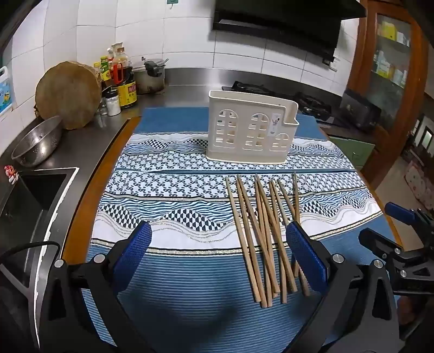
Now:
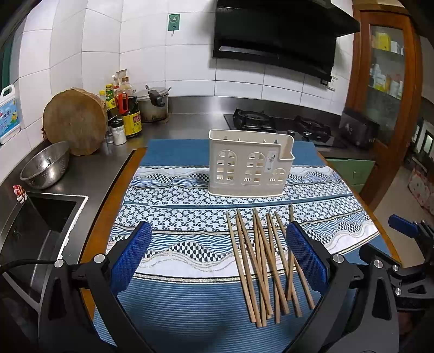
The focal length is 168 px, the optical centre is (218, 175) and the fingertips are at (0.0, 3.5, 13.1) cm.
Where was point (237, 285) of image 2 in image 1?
[239, 258]
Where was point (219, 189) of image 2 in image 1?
[218, 154]
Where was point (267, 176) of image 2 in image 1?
[270, 141]
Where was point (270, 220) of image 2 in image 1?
[273, 188]
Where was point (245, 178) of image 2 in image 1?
[246, 142]
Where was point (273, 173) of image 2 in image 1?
[276, 138]
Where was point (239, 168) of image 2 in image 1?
[241, 131]
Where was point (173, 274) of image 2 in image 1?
[167, 245]
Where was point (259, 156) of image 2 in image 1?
[262, 117]
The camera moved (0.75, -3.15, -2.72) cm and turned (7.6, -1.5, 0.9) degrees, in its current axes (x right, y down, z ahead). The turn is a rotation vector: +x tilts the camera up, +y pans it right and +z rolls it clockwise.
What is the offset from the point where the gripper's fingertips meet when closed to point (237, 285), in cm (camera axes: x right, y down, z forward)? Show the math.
Match in image 1: (239, 258)
Lens distortion: too large to triangulate
Estimated depth ≈ 23.1 cm
Right of the camera ≈ 3.0 cm
Down from the camera ≈ 18.1 cm
Offset = (right, down, depth) - fingertips = (3.0, 18.1, 23.1) - (0.0, 3.5, 13.1) = (3.0, 14.6, 10.0) cm
If I closed now, would that point be between the fingertips? no
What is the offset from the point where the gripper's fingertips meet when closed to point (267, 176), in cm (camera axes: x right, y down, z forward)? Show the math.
Match in image 1: (270, 141)
Lens distortion: too large to triangulate
Estimated depth ≈ 37.1 cm
Right of the camera ≈ 11.1 cm
Down from the camera ≈ 0.2 cm
Offset = (right, down, depth) - fingertips = (11.1, 0.2, 37.1) - (0.0, 3.5, 13.1) = (11.1, -3.3, 24.0) cm
If I closed now, would that point be between the fingertips? no
